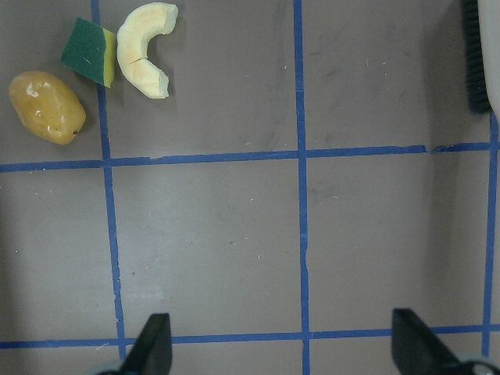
The green sponge wedge: offset from the fingertips, in the hand frame (inches)?
The hand-frame displacement from the fingertips to the green sponge wedge is 7.9 in to the left, 7.3 in up and 10.7 in forward.
